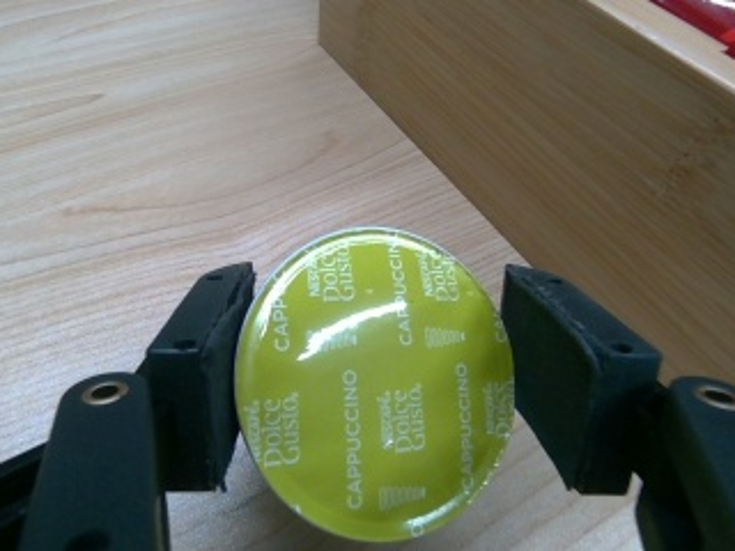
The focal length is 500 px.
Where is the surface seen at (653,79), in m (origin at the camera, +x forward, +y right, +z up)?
(0.110, 0.060, 0.041)

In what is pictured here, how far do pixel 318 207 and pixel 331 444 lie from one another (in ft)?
0.362

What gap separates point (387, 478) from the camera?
0.238 ft

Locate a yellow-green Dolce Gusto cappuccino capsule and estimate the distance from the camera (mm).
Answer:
(375,382), 74 mm

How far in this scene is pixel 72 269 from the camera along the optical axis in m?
0.144

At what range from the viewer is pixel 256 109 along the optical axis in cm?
19.5

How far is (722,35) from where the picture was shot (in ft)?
0.359

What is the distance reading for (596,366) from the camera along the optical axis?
66mm

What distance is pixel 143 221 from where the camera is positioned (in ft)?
0.518

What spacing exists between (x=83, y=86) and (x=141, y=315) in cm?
11.4

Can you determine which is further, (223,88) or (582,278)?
(223,88)

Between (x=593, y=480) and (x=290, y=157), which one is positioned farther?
(x=290, y=157)

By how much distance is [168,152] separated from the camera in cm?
17.6

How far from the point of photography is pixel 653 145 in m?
0.115

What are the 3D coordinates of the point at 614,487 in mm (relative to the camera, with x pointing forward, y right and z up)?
(70, 33, -29)

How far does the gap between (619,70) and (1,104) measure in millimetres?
209

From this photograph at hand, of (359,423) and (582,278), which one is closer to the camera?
(359,423)

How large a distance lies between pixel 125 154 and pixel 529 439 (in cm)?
16.1
